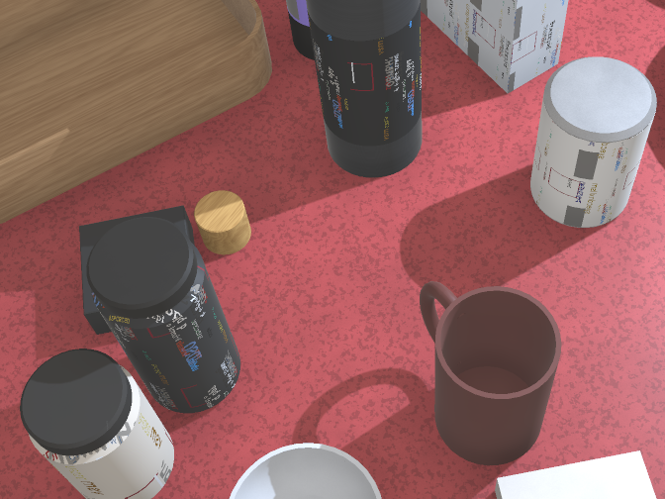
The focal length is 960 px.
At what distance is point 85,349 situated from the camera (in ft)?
1.84

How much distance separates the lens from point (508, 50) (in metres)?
0.74

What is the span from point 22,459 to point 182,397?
4.76 inches

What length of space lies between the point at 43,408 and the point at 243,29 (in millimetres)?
417

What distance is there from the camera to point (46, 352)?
691 mm

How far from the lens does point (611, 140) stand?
61.5 centimetres

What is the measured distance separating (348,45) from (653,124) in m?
0.28

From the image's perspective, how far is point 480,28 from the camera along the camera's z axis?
2.496ft

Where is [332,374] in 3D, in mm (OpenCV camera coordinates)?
(0, 86, 662)

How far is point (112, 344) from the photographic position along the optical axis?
0.69 m

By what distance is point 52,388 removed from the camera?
54.8 centimetres

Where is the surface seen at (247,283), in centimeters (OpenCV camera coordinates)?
(-6.2, 2.5, 70.6)

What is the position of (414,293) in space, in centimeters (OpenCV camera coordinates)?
(5.9, 3.2, 69.0)

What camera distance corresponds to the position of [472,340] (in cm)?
61.3

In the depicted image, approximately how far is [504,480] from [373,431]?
95mm

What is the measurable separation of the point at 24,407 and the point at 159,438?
0.299ft

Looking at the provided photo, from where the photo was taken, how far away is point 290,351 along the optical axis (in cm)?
67.4
